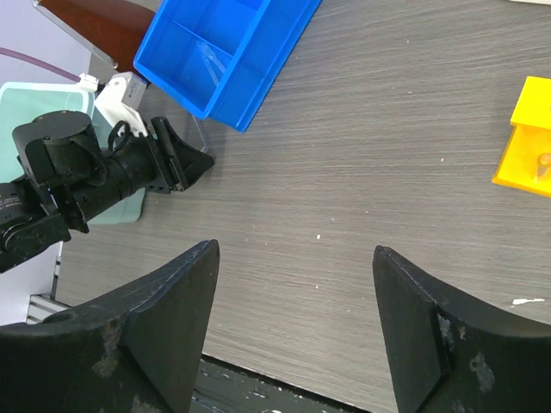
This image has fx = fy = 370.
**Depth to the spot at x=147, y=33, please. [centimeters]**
57.2 cm

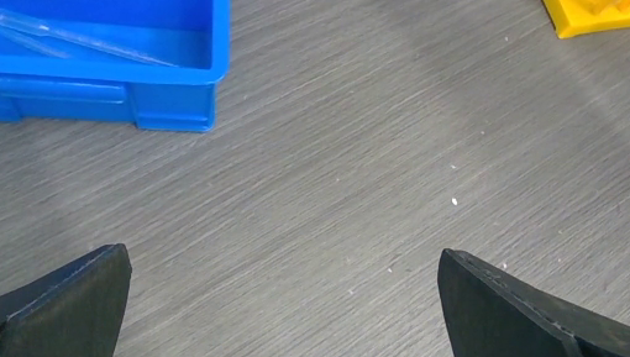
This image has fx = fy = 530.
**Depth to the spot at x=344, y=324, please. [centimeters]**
37.5 cm

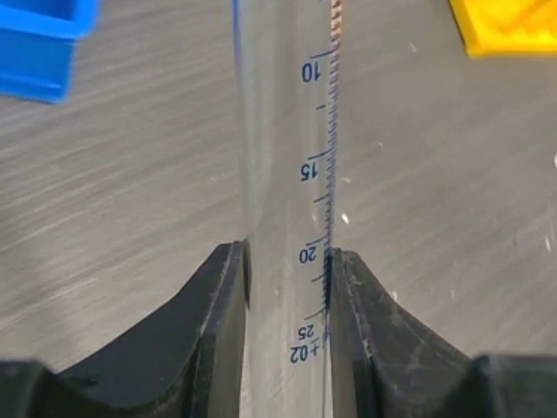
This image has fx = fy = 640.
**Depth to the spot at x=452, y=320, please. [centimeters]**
45.4 cm

